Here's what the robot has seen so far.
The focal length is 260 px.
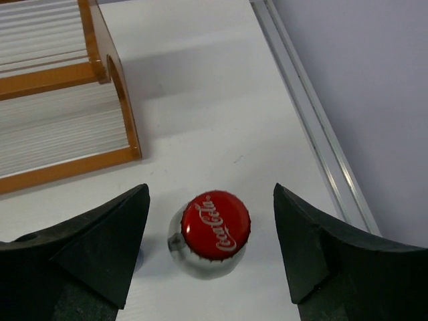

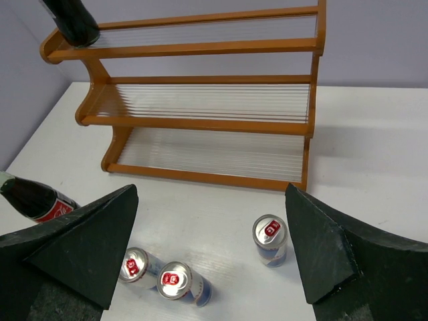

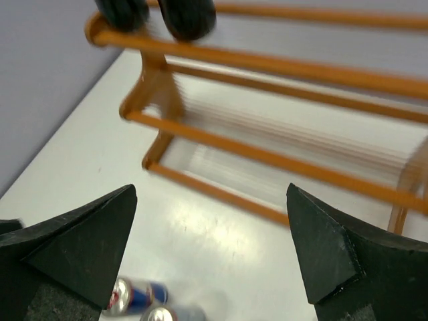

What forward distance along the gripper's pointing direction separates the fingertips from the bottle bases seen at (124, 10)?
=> approximately 290 millimetres
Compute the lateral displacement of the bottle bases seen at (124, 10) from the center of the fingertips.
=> left by 123 millimetres
